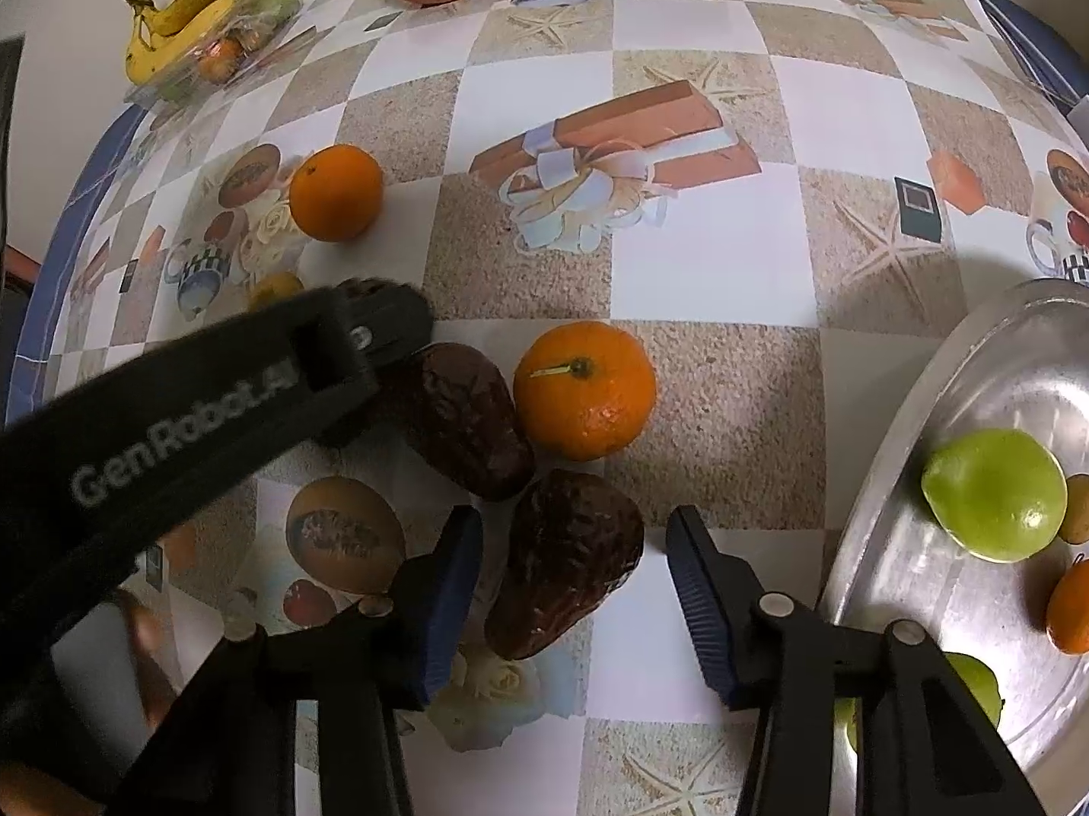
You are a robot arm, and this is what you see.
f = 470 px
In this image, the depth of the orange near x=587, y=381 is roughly 110mm.
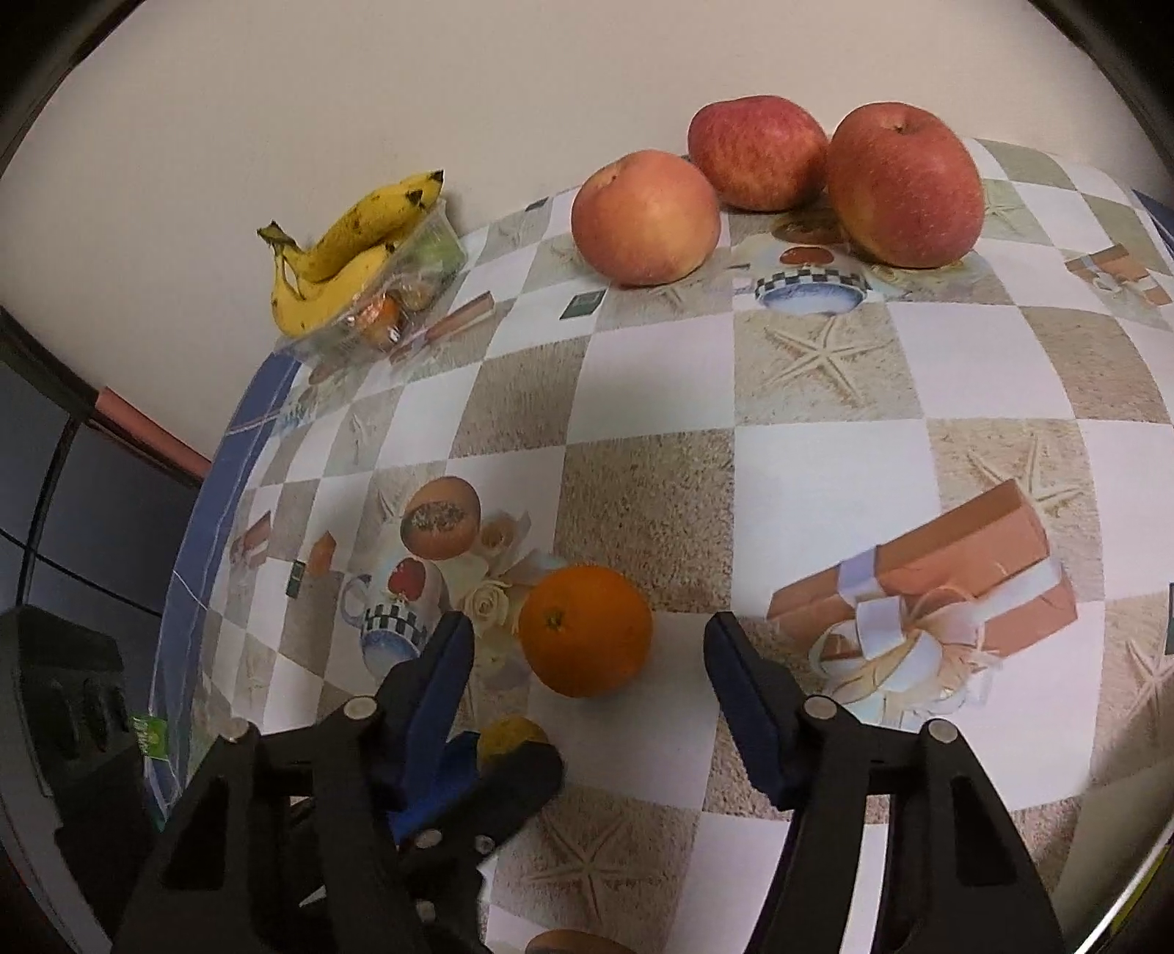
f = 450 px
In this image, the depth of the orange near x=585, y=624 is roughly 115mm.
